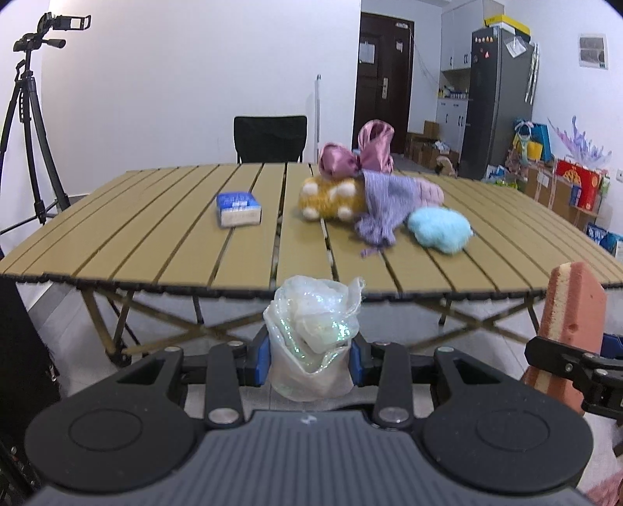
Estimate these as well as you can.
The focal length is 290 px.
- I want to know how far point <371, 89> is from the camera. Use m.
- 3.55 metres
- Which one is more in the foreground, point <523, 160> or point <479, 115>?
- Point <523, 160>
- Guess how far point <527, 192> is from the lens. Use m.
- 1.73 metres
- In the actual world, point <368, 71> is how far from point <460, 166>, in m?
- 1.89 metres
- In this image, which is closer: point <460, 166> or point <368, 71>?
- Point <460, 166>
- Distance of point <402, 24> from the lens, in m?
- 3.00 metres
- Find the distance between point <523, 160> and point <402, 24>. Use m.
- 2.77 metres
